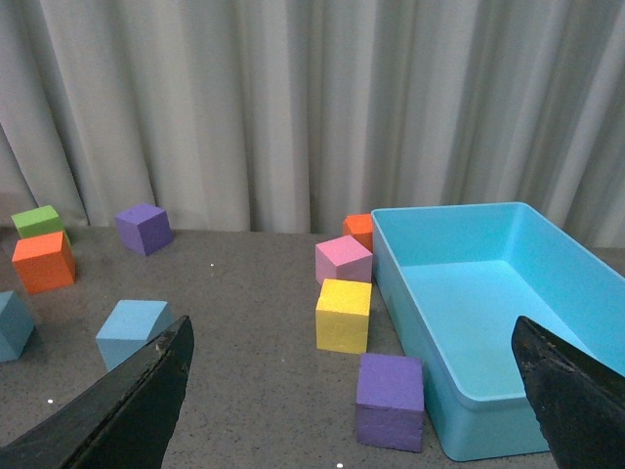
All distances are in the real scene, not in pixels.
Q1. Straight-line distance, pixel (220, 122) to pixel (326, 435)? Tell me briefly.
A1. Roughly 47.0cm in a straight line.

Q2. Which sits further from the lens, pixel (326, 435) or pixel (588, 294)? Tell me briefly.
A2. Pixel (588, 294) is more distant.

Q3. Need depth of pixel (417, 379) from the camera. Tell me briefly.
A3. 35.1cm or so.

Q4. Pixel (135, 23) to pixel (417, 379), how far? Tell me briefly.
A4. Looks like 60.7cm.

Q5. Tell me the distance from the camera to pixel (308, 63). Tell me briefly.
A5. 59.3cm or so.

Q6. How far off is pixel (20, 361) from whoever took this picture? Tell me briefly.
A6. I'd say 44.9cm.

